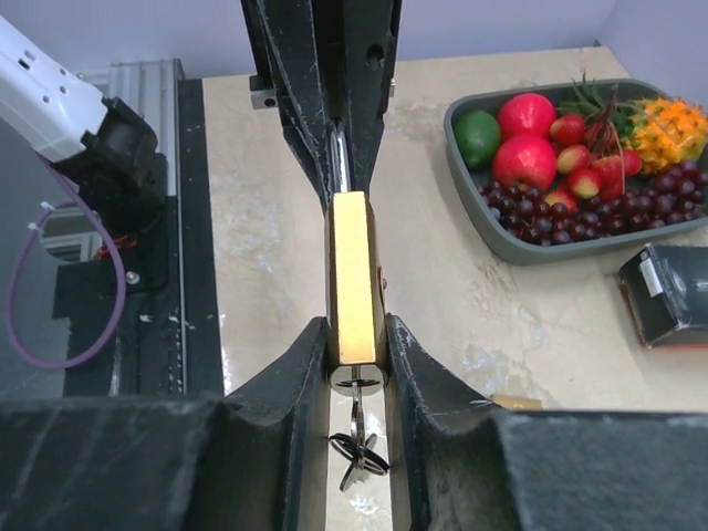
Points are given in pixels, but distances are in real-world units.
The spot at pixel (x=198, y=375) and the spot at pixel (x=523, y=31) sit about 74.1 cm from each other.
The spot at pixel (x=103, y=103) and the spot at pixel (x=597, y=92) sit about 61.7 cm from each other.
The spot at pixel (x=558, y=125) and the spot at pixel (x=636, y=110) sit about 11.9 cm from each other.
